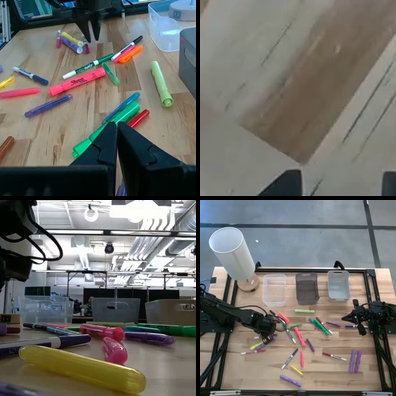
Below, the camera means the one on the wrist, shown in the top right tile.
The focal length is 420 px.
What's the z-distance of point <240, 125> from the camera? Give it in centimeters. 11.1 cm
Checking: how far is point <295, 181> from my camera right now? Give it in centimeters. 9.7 cm
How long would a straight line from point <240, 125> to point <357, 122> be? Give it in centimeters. 3.1 cm
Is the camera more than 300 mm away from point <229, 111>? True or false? false
